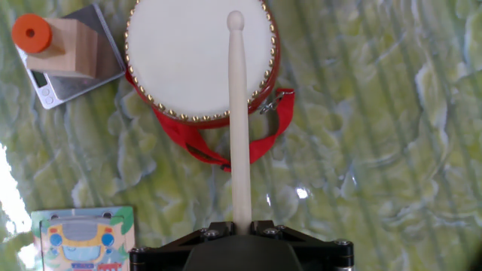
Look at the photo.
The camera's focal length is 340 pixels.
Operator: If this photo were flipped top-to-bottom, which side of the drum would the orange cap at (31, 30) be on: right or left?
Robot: left
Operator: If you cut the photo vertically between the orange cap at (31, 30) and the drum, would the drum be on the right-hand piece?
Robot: yes
